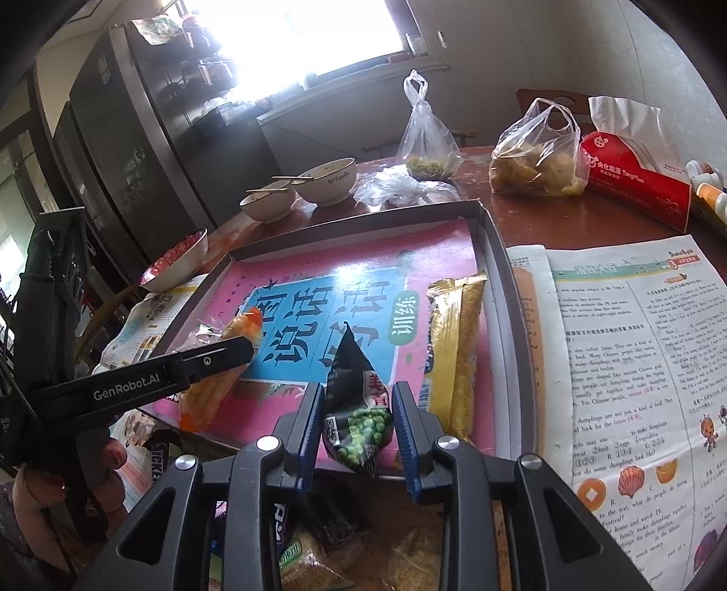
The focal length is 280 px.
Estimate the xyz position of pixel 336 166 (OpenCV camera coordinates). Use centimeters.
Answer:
(-4.6, -28.5, 46.7)

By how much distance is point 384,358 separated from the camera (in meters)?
0.173

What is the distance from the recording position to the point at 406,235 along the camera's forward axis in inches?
10.22

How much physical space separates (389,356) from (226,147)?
115.2 centimetres

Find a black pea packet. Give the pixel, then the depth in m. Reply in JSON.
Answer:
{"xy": [359, 409], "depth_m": 0.104}

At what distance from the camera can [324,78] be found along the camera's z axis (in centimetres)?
93.5

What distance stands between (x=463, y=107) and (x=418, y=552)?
4.326 ft

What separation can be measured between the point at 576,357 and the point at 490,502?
0.440 feet

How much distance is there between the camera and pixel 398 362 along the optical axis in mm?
167

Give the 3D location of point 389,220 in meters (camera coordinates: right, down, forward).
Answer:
(0.028, -0.095, 0.260)

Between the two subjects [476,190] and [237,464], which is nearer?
[237,464]

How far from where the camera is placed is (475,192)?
333 millimetres

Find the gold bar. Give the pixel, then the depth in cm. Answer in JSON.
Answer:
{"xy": [455, 341], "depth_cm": 12.4}

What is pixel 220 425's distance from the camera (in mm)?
173

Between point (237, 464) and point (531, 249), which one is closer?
point (237, 464)

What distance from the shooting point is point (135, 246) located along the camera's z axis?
95.7cm

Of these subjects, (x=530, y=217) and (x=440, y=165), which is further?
(x=440, y=165)

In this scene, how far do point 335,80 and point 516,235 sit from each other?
3.915 feet

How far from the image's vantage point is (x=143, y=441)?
0.628 feet
